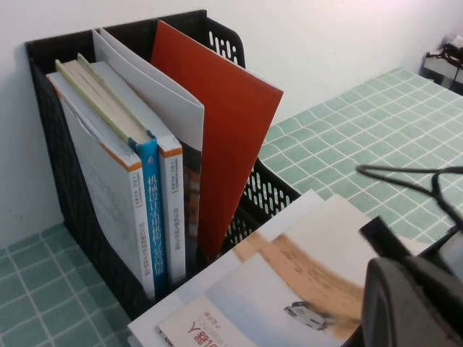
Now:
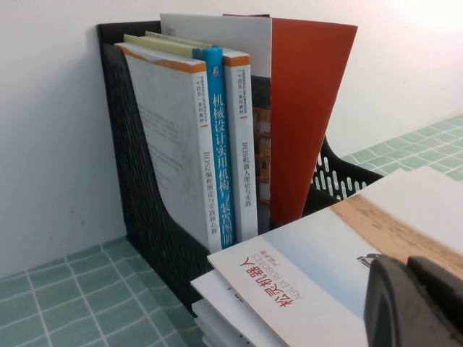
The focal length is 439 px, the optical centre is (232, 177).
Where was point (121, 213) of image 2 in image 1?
[57, 204]
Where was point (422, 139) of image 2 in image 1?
[344, 107]
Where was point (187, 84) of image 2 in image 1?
[124, 175]
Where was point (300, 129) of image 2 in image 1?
[228, 166]
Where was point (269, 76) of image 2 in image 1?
[200, 150]
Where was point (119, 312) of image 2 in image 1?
[63, 312]
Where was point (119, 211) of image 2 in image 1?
[56, 203]
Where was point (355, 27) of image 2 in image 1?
[281, 93]
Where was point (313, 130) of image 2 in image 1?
[239, 171]
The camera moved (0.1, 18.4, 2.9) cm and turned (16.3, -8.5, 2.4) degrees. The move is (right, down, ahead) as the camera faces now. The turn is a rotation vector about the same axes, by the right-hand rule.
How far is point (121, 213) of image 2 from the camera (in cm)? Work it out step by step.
Same point in image 1: (57, 204)
Lens distortion: small
With the camera's turn undone = (57, 204) rotated by (-16.3, 8.5, -2.4) degrees = (125, 337)
Shift in y = 337 - 213 = 124 px
Pixels from centre = 337 - 177 = 160 px
Depth = (focal length * move down - pixels from centre * move ahead) / shift = (439 * 18.4 - 160 * 2.9) / 124 = (8077.6 - 464) / 124 = 7613.6 / 124 = 61.4 cm
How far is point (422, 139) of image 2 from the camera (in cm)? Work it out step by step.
Same point in image 1: (344, 107)
Lens distortion: small
With the camera's turn undone = (344, 107) rotated by (-16.3, 8.5, -2.4) degrees = (415, 226)
Shift in y = 226 - 139 = 87 px
Pixels from centre = 226 - 177 = 49 px
Depth = (focal length * move down - pixels from centre * move ahead) / shift = (439 * 18.4 - 49 * 2.9) / 87 = (8077.6 - 142.1) / 87 = 7935.5 / 87 = 91.2 cm
